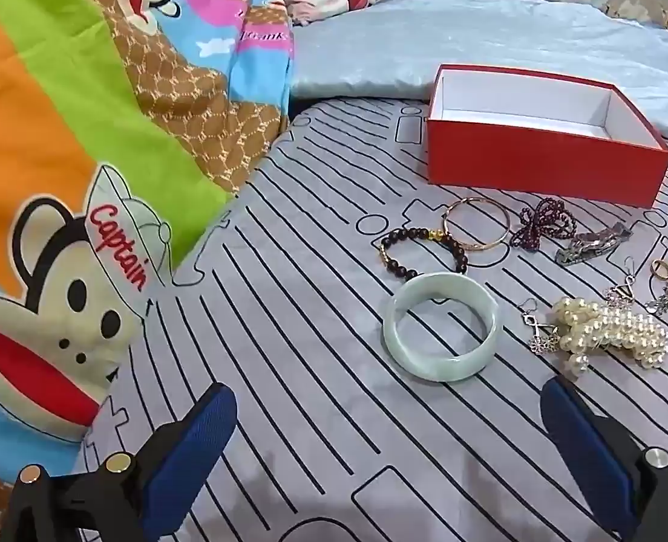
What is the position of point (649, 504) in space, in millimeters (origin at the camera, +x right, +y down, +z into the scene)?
(59, 47, 41)

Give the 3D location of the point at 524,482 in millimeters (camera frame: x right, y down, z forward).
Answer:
(94, 110, 150)

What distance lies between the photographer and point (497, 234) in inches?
10.57

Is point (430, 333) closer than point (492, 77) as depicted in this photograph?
Yes

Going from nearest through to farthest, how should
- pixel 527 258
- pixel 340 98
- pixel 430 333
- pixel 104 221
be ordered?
1. pixel 430 333
2. pixel 527 258
3. pixel 104 221
4. pixel 340 98

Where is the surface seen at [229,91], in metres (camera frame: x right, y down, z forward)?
(-0.160, -0.260, 0.487)

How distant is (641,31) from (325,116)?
1.059 metres

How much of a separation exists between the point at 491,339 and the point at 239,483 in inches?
6.47

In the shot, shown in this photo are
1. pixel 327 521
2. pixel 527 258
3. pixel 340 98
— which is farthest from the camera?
pixel 340 98

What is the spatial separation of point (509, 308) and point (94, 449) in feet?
0.999

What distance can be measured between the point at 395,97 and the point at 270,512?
19.04 inches

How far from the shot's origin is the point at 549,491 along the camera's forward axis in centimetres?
14.2

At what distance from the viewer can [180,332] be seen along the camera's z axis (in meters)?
0.256

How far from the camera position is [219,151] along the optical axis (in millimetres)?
472

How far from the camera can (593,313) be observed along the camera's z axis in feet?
0.593

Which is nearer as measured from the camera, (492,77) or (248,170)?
(492,77)

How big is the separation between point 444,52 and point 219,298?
19.91 inches

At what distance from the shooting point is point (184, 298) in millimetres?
278

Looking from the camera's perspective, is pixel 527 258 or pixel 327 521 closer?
pixel 327 521

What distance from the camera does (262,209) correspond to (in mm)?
336

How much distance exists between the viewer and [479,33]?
593 mm

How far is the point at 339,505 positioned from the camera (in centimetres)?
16.4

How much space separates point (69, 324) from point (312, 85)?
1.398 feet
